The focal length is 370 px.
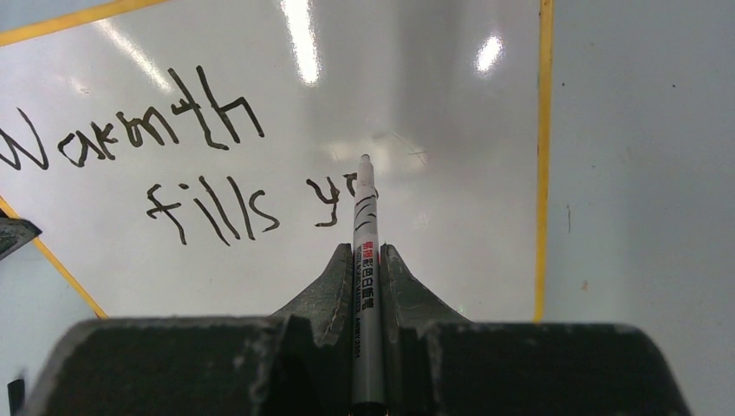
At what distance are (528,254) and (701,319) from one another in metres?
0.173

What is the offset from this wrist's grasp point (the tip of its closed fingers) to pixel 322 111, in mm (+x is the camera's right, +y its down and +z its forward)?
(-25, -70, 51)

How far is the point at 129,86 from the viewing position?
0.644 feet

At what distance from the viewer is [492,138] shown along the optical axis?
20.4 centimetres

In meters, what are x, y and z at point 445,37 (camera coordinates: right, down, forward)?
(0.036, -0.083, 0.179)

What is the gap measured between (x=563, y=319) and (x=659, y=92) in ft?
0.741

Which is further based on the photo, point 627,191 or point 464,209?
point 627,191

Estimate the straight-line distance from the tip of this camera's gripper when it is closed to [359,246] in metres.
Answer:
0.017

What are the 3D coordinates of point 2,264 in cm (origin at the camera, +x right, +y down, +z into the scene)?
(-42.4, 6.3, 42.5)

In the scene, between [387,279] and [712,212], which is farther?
[712,212]

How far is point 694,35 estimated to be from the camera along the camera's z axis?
0.342 metres

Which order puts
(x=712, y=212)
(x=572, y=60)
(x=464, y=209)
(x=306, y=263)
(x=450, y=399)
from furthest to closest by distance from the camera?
(x=572, y=60) → (x=712, y=212) → (x=306, y=263) → (x=464, y=209) → (x=450, y=399)

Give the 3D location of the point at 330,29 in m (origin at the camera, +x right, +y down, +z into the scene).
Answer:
(-0.019, -0.087, 0.178)

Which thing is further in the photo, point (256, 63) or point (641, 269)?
point (641, 269)

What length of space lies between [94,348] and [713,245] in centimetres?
40.4

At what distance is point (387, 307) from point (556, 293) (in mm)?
279

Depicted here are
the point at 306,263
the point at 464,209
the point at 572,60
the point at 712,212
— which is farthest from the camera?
the point at 572,60

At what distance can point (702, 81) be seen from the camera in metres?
0.333

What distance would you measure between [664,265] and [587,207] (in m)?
0.074

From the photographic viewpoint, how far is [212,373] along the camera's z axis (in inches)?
1.24

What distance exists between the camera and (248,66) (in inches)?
7.44

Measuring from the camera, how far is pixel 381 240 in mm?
244

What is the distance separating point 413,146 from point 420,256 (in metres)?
0.078

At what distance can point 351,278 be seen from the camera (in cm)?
10.6

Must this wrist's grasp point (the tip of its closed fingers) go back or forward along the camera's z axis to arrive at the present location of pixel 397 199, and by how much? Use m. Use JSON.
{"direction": "forward", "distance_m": 0.078}

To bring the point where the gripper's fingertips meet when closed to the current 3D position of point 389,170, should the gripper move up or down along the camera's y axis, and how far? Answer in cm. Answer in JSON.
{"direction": "up", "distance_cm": 4.0}

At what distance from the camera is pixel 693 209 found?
0.308 meters
